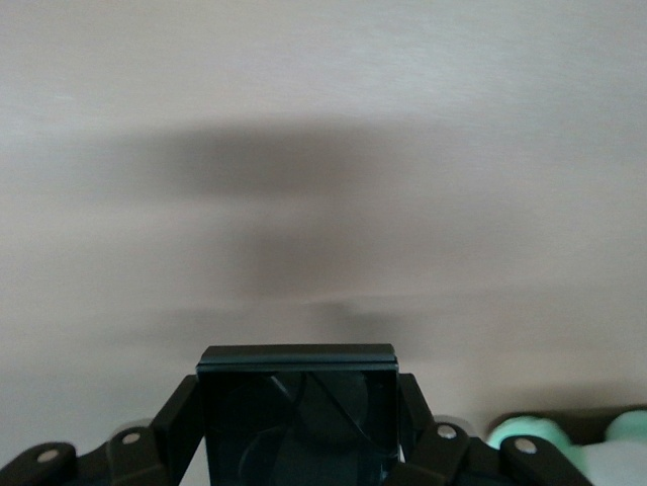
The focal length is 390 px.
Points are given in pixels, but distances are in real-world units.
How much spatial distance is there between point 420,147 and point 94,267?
168 mm

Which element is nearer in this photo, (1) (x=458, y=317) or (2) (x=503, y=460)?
(2) (x=503, y=460)

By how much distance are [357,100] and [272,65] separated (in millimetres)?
38

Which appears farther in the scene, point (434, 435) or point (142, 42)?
point (142, 42)

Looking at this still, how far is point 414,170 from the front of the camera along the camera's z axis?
17.4 cm

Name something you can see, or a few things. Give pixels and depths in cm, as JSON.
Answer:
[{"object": "phone", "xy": [296, 406], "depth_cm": 13.9}]

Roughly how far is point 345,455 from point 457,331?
3.42 inches

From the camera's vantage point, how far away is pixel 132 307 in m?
0.200

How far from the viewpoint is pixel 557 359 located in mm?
199

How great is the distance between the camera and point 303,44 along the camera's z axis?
0.525 ft

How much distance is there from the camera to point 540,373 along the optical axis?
0.661 ft

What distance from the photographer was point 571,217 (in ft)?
0.580

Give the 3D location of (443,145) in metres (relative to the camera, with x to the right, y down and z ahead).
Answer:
(0.051, -0.043, 0.170)

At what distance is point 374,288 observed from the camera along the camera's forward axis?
19.1 centimetres

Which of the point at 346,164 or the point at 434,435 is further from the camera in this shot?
the point at 346,164

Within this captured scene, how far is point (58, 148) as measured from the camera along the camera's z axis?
0.177 meters

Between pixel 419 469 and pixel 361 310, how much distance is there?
109 millimetres

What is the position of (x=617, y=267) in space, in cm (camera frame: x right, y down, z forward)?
(13.8, 1.1, 18.3)
